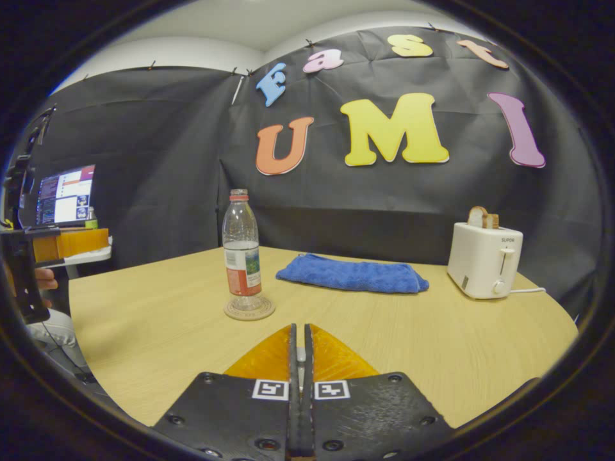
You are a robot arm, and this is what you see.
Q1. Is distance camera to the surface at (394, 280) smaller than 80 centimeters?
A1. yes

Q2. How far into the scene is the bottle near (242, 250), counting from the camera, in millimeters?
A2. 294 millimeters

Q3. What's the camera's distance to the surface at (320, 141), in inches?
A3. 29.6 inches

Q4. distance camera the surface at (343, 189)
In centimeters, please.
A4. 70.4 centimeters

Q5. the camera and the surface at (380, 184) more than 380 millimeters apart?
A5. yes

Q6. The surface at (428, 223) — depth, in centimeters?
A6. 54.5 centimeters

